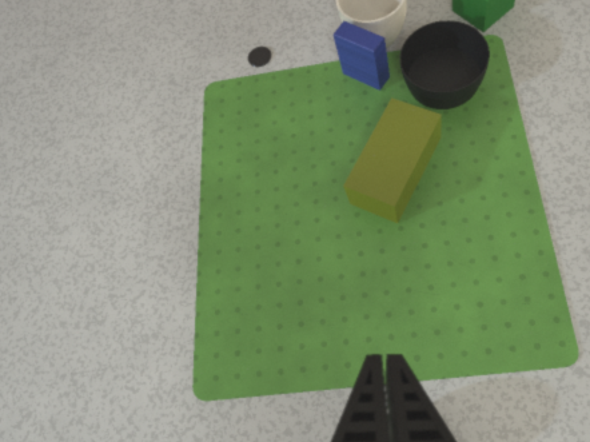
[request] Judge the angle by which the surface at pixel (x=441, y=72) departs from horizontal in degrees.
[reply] 0
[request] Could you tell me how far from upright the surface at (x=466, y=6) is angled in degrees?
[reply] 0
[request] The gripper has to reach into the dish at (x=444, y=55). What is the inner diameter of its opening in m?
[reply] 0.077
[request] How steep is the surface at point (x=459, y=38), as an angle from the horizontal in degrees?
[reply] 80
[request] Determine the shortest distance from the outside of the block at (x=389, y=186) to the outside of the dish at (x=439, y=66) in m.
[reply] 0.019
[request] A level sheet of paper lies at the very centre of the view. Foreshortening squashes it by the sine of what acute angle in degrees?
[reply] 63
